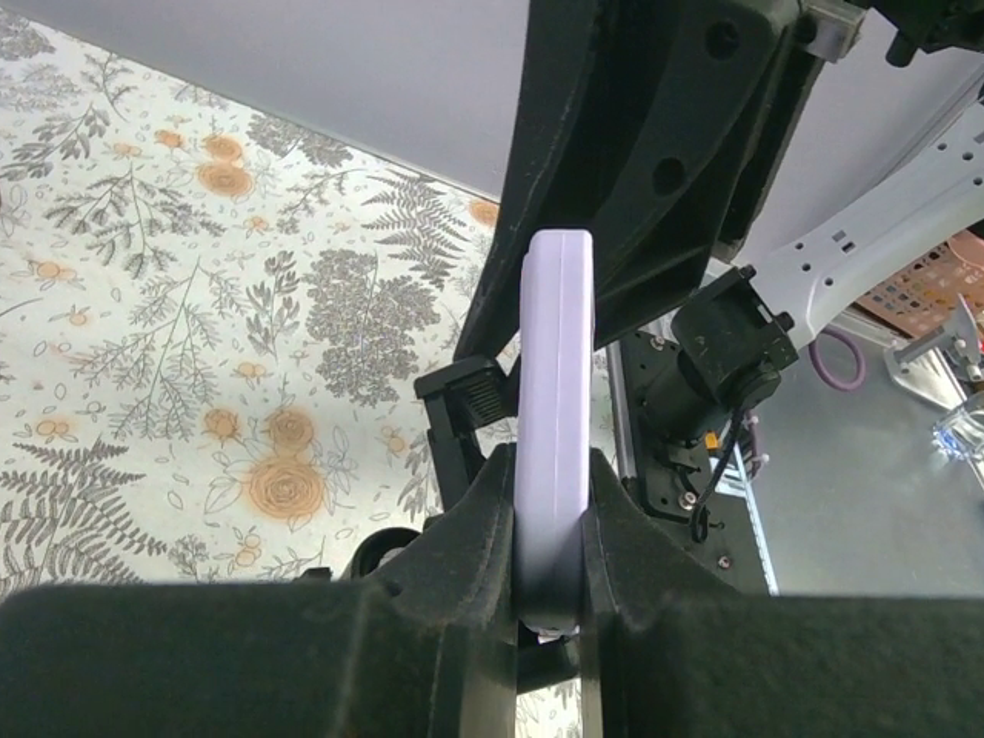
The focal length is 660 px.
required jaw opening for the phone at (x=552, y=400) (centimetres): 1.1
